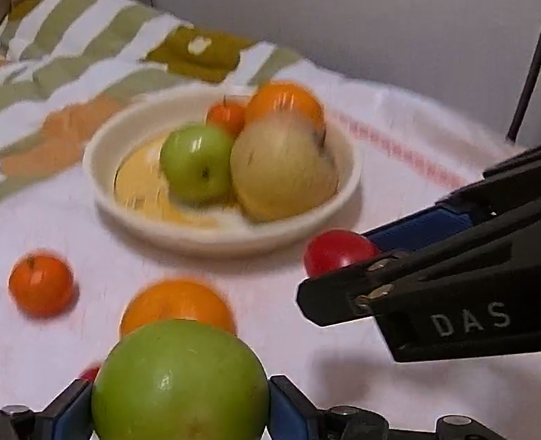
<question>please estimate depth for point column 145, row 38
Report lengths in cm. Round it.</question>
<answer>Depth: 105 cm.</answer>
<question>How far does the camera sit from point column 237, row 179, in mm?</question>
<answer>Looks like 318 mm.</answer>
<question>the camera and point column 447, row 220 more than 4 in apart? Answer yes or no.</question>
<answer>Yes</answer>
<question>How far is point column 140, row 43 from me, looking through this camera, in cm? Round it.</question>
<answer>Roughly 104 cm.</answer>
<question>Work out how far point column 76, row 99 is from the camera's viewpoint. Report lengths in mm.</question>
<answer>About 829 mm.</answer>
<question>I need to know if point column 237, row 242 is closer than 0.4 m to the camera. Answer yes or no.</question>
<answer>Yes</answer>
